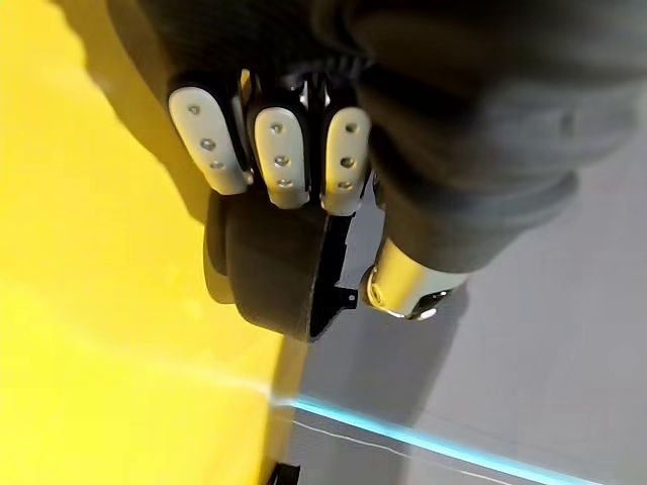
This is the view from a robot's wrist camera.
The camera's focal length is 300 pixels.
Please determine how far apart the surface at column 475, row 379 and the surface at column 569, row 90 are. (in cm) Answer: 76.7cm
Is the surface at column 475, row 379 set back farther from the camera than the surface at column 44, row 197? (Y/N) Answer: Y
If I'm looking through this camera, how far away is the surface at column 613, row 310 in cm? Answer: 63.2cm
how much further is the surface at column 232, row 194 than the surface at column 74, row 18 from the cam
(in cm) Answer: 3.4cm
